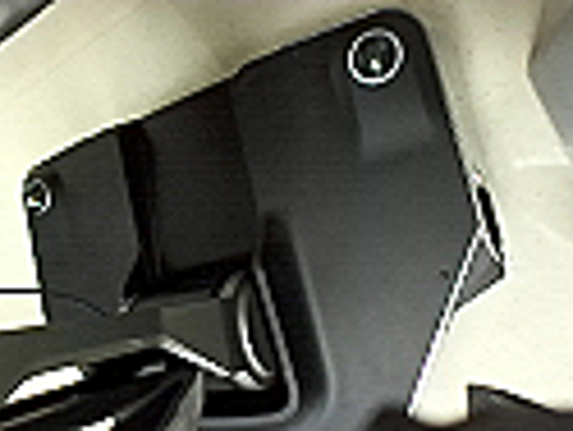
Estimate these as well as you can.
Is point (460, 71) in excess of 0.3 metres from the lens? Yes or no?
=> Yes.
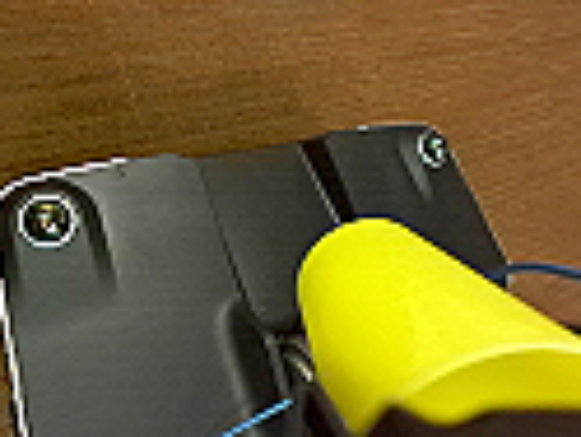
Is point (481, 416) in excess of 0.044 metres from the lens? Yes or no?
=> Yes.
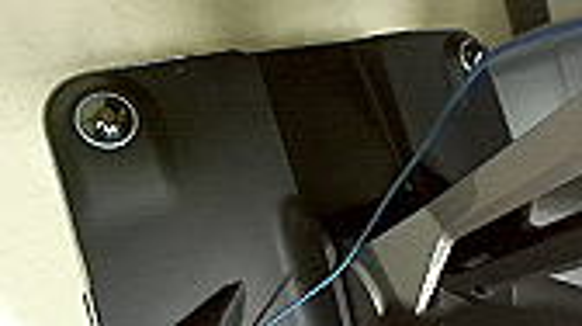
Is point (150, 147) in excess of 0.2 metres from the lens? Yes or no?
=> Yes.
